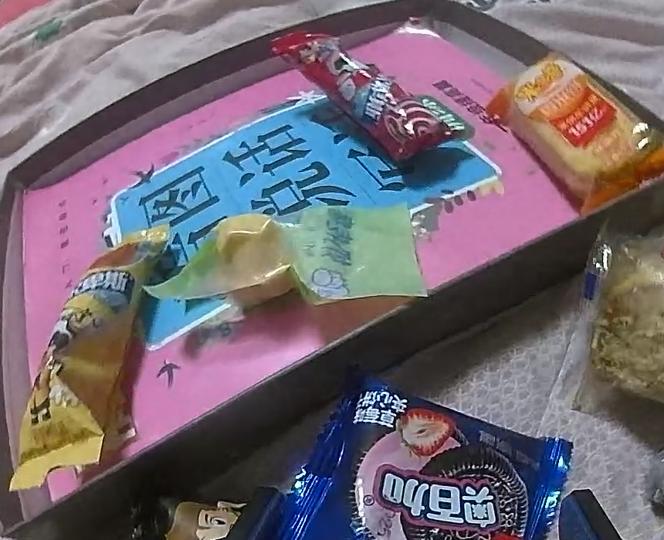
> Check if the surface at (364, 409) is closer to camera than the surface at (567, 62). (yes/no)
yes
> From where this photo was taken, how far away is the surface at (150, 353)?
0.174 metres
> Can you tell me whether the surface at (246, 171) or the surface at (570, 465) is closer to the camera?
the surface at (570, 465)
> Of the surface at (364, 242) and the surface at (426, 40), which lies nearer to the camera?
the surface at (364, 242)
